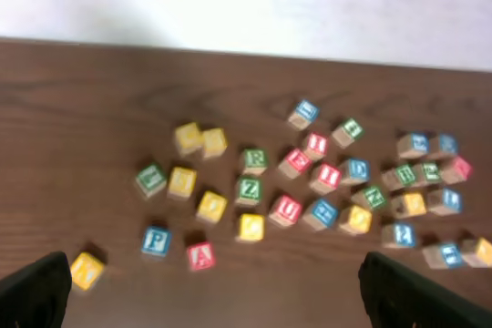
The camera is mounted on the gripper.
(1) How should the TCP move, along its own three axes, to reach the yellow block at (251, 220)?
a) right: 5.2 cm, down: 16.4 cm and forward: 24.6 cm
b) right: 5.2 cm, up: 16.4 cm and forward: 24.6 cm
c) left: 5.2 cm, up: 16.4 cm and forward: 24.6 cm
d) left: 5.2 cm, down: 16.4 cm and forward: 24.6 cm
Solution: a)
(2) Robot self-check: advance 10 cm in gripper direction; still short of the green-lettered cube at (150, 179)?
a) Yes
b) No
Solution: a)
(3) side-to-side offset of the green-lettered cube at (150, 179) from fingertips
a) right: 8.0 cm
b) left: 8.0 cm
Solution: b)
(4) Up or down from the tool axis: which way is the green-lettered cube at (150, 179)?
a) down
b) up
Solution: a)
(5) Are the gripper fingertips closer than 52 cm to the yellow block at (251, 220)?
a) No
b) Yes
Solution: b)
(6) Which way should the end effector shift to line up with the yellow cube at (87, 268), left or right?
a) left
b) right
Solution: a)
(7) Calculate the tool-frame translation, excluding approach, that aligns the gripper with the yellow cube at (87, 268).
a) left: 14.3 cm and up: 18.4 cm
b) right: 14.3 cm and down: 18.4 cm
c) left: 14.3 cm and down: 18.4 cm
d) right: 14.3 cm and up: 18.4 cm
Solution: c)
